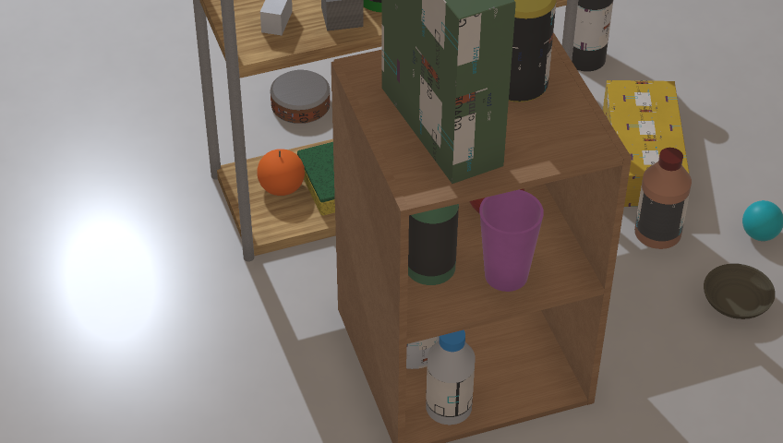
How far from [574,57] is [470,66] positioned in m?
0.873

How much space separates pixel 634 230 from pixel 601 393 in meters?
0.282

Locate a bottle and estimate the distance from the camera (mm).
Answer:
(450, 379), 1894 mm

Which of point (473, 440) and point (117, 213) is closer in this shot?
point (473, 440)

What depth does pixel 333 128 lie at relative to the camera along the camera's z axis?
1.862 meters

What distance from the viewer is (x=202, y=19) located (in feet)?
6.741

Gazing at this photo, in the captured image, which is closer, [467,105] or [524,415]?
[467,105]

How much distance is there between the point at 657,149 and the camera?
221.6cm

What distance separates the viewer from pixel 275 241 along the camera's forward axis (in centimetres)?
215.0

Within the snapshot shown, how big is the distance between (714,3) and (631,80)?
30.2cm

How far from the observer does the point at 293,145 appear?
2.303 metres

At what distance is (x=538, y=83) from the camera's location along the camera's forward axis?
1.736m

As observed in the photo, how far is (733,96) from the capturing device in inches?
93.68

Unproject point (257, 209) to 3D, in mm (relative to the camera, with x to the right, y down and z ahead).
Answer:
(-179, -17, 2191)

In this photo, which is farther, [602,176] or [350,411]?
[350,411]

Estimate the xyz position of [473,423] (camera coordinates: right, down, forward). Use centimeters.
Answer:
(9.7, 24.0, 195.7)

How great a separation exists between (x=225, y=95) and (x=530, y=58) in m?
0.774

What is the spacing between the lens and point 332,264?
7.042ft
